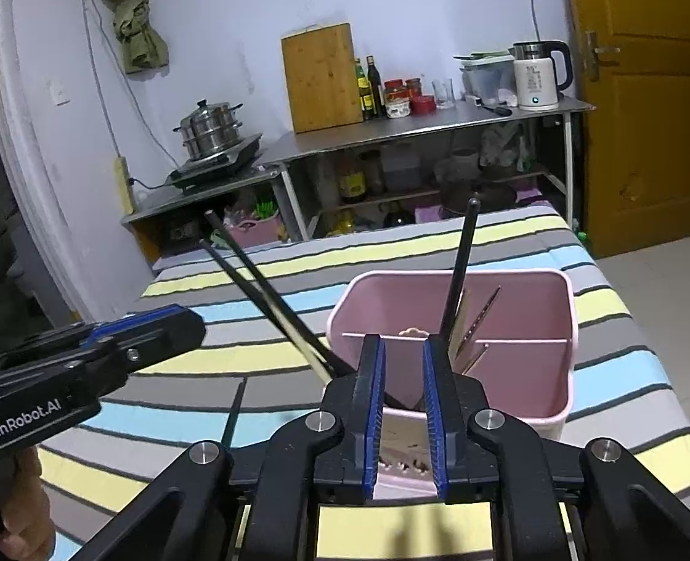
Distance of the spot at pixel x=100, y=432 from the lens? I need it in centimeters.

39.2 cm

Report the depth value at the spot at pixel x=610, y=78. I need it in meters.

0.985 m

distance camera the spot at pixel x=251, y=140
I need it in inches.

56.6 in

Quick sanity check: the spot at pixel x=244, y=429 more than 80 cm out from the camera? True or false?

false

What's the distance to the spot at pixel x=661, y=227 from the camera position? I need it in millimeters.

1294 mm

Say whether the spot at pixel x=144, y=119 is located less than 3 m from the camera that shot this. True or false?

true

